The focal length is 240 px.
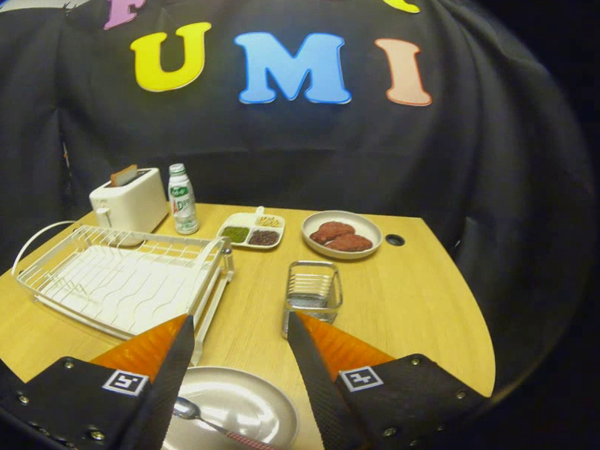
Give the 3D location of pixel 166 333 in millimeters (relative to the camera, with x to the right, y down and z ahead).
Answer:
(-66, 66, 101)

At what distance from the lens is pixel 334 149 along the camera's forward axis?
737 millimetres

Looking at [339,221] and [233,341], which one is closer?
[233,341]

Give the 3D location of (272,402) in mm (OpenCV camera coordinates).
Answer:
(-15, 234, 209)

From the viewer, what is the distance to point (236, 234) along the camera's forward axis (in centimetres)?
56.4

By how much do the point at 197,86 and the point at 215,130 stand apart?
0.185 meters

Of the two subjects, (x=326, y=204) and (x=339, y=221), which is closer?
(x=339, y=221)

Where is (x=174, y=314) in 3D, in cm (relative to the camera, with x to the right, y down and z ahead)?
(-18.9, 16.5, 32.4)

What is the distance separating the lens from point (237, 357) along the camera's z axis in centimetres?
28.0

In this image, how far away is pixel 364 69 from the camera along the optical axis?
0.602 metres

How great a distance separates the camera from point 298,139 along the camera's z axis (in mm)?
717

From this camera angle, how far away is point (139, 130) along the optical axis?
652mm

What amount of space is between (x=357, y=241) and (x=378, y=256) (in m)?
0.066

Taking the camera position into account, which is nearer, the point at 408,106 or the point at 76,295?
the point at 76,295

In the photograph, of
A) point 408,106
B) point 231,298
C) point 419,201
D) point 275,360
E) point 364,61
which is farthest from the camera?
point 419,201

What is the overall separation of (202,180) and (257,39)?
58.9cm

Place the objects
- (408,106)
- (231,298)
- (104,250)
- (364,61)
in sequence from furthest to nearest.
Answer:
(408,106) → (364,61) → (104,250) → (231,298)

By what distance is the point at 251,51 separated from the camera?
560mm

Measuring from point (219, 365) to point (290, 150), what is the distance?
0.678 m

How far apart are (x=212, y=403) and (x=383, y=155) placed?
825 mm

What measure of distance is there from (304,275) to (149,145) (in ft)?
2.382

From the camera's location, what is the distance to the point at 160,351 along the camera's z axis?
84mm

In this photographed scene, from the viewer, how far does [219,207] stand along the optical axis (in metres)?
0.743
